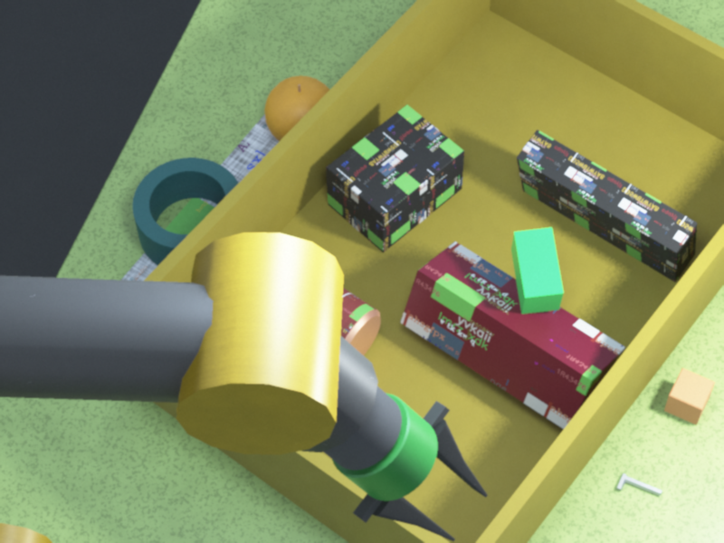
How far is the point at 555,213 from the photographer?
5.475 feet

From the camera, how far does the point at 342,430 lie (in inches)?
37.95

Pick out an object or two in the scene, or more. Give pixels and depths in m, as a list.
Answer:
- box (506, 338): 1.505 m
- hex key (636, 483): 1.507 m

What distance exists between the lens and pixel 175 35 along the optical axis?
8.665 ft

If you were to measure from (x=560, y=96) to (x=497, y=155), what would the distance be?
0.341 ft

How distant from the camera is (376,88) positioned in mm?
1667

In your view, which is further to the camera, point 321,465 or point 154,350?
point 321,465

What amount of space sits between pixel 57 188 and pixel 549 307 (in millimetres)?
1174

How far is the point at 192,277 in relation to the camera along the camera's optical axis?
37.87 inches

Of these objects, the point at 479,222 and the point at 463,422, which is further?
the point at 479,222

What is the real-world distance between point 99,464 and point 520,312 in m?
0.416

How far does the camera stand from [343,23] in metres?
1.808

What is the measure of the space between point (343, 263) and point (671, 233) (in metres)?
0.323

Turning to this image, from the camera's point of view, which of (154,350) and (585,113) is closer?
(154,350)

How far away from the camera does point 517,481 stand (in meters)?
1.513

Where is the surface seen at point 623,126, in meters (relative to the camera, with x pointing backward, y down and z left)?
(-1.725, -0.152, -0.274)

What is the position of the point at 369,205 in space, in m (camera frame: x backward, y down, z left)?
(-1.598, -0.064, -0.007)

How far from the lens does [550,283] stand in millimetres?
1484
